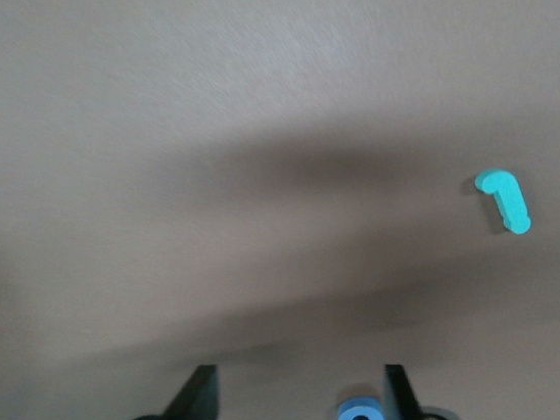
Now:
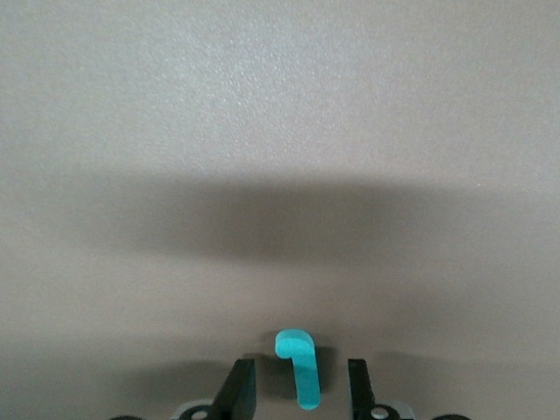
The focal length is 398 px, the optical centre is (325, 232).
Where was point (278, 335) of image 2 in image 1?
[477, 178]
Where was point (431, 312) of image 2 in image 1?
out of view
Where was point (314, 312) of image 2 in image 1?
[501, 148]
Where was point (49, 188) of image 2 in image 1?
[261, 114]
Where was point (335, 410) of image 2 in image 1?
[540, 232]
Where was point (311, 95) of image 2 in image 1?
out of view
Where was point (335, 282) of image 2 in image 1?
[514, 114]
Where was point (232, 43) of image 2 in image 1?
out of view
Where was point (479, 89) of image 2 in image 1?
out of view
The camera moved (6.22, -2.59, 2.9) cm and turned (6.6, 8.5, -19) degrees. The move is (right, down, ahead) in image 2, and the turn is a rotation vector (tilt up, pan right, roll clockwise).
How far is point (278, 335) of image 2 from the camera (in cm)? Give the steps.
Match in image 1: (477, 178)
Lens distortion: small
With the camera's turn undone = (477, 178) rotated by (-6.6, -8.5, 19) degrees = (415, 265)
Disparity in x = 415 - 278 = 137 px
Pixels from centre = 415 - 325 = 90 px
Depth = (focal length · move right - pixels from centre · move ahead) / disparity = (398 · 6.22 - 90 · 2.9) / 137 = (2475.56 - 261) / 137 = 2214.56 / 137 = 16.2 cm
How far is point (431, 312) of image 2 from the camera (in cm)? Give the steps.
Match in image 1: out of view, so can't triangulate
Depth ≈ 16.7 cm
